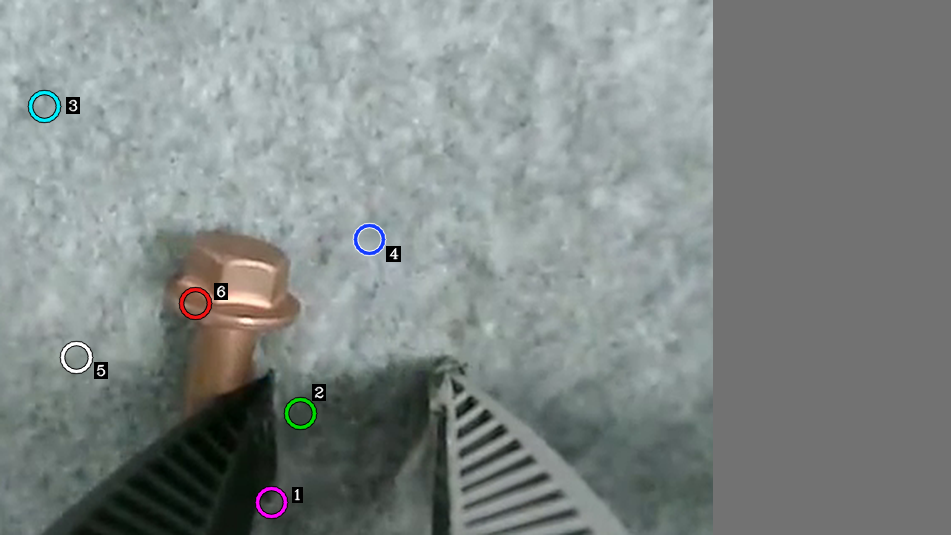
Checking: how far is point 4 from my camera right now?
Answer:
117 millimeters
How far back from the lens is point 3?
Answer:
116 millimeters
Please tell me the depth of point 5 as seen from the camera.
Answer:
123 millimeters
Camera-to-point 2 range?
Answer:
123 millimeters
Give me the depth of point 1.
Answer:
125 millimeters
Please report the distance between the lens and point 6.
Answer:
106 millimeters
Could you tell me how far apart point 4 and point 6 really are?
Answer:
29 millimeters
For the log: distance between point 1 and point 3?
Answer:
74 millimeters
